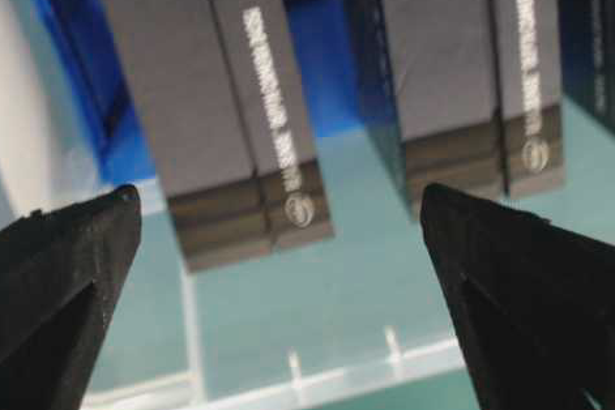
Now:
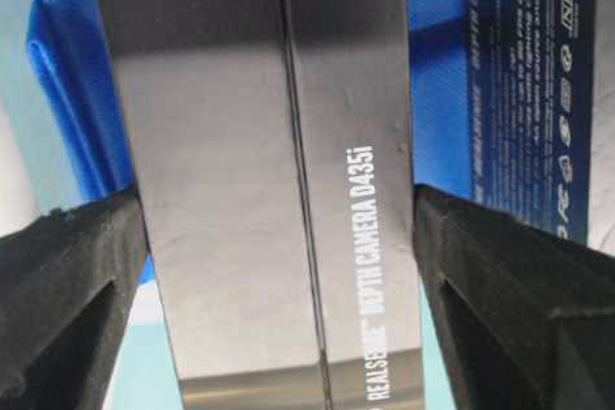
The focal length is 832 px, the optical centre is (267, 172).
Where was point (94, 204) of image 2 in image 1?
on the gripper
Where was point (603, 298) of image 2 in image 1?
on the gripper
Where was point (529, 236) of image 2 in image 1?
on the gripper
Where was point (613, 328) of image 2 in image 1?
on the gripper
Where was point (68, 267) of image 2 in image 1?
on the gripper
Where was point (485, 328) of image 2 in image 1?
on the gripper
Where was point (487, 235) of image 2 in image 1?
on the gripper
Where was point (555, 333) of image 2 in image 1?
on the gripper
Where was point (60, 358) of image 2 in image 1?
on the gripper
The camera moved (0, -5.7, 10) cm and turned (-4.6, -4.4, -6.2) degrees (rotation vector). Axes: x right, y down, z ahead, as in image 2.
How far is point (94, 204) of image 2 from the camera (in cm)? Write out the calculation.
Match in image 1: it moves with the camera, so can't triangulate
Estimated depth: about 15.0 cm
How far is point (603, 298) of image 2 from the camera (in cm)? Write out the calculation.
Match in image 1: it moves with the camera, so can't triangulate
Estimated depth: about 9.8 cm
